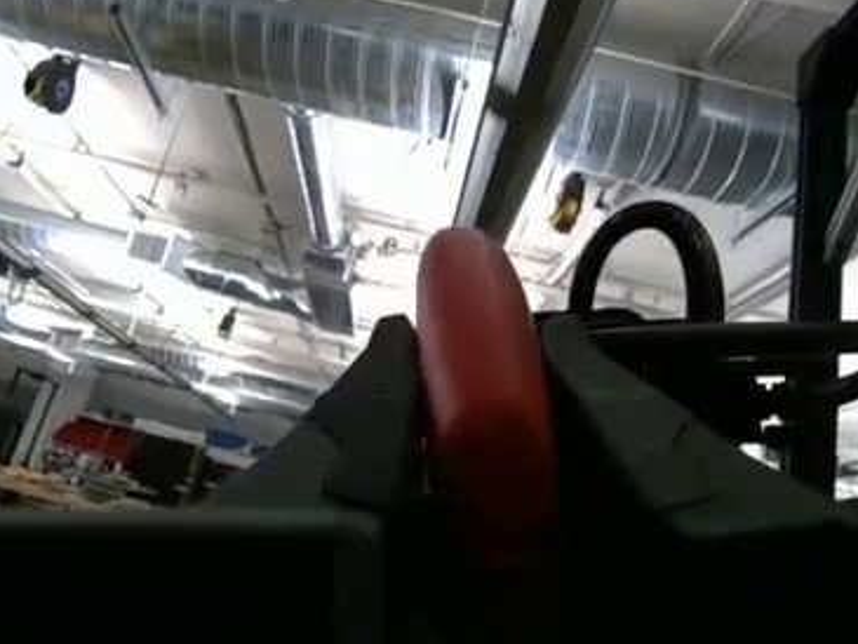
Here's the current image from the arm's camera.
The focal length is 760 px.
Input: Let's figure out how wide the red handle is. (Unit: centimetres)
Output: 1.3
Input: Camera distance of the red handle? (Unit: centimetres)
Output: 8.8
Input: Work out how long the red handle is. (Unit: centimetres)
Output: 4.4
